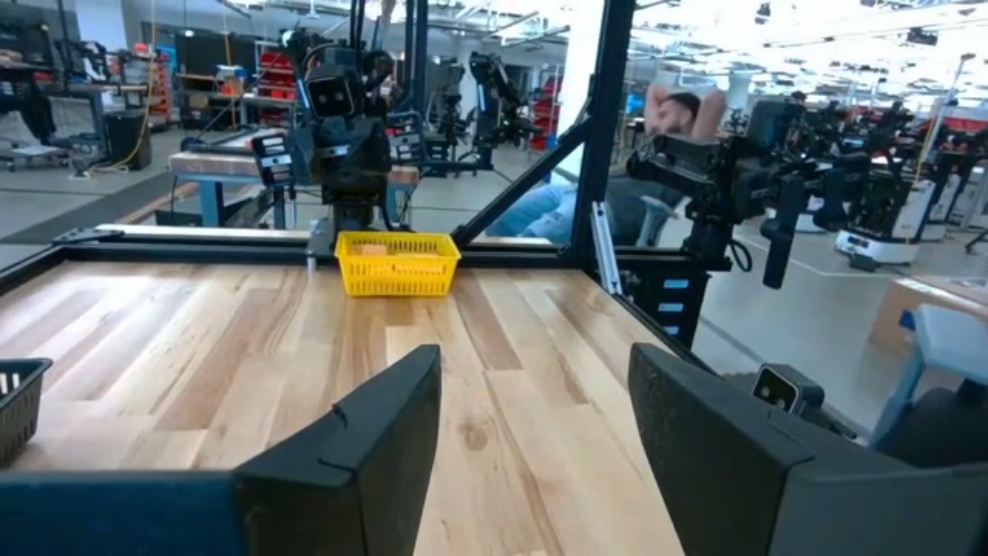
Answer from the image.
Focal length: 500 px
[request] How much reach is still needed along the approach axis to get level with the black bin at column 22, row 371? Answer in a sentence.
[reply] Measured along the approach axis, the fingertips are short of the black bin at column 22, row 371 by 194 mm.
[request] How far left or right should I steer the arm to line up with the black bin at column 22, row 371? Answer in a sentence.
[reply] The lateral move that lines the hand up with the black bin at column 22, row 371 is 330 mm left.
